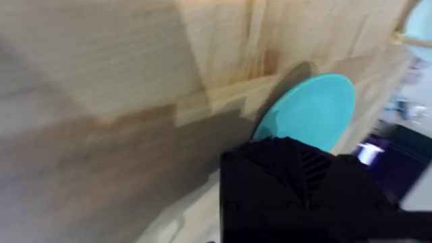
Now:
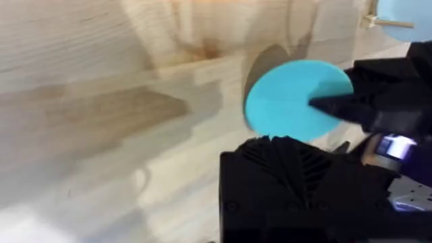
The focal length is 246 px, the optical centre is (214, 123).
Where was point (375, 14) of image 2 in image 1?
[402, 31]
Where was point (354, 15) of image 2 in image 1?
[385, 30]
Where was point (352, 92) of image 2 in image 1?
moved
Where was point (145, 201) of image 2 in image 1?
out of view
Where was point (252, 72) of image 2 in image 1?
hidden
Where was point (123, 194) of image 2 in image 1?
out of view
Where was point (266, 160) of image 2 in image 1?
on the gripper
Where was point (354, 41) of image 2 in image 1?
[377, 58]
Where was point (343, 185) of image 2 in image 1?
on the gripper
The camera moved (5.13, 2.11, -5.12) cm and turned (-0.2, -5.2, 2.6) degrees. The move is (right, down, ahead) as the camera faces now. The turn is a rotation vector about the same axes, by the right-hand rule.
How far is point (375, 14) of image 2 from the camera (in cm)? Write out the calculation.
In image 1: (402, 31)
Lens distortion: small
Corrected for the turn = (402, 31) rotated by (0.2, 5.2, -2.6) degrees = (436, 13)
Shift in x = 436 − 375 = 61 px
Pixels from centre = 436 − 214 = 222 px
Depth = (focal length × move right − pixels from centre × move ahead) ÷ shift = (246 × 5.13 − 222 × (-5.12)) ÷ 61 = (1261.98 − (-1136.64)) ÷ 61 = 2398.62 ÷ 61 = 39.3 cm
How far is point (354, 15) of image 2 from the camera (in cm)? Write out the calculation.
In image 1: (385, 30)
Lens distortion: small
Corrected for the turn = (385, 30) rotated by (0.2, 5.2, -2.6) degrees = (416, 14)
Shift in x = 416 − 354 = 62 px
Pixels from centre = 416 − 214 = 202 px
Depth = (focal length × move right − pixels from centre × move ahead) ÷ shift = (246 × 5.13 − 202 × (-5.12)) ÷ 62 = (1261.98 − (-1034.24)) ÷ 62 = 2296.22 ÷ 62 = 37.0 cm
